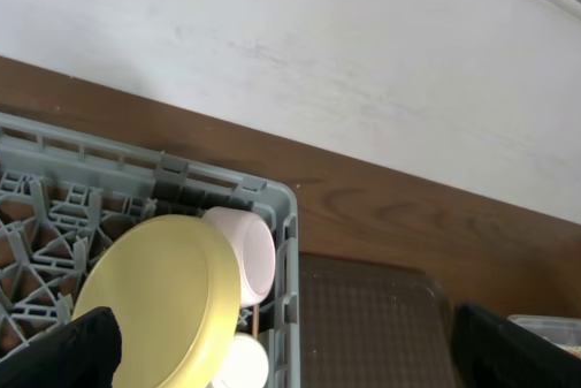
1. Based on this wrist cam shot, is the round yellow plate at (165, 276) left of where the TCP is now?
Options: No | Yes
Yes
2. Suppose you drive the end effector forward by 30 centimeters. Would you still come up short of the round yellow plate at (165, 276)?
Options: No | Yes
No
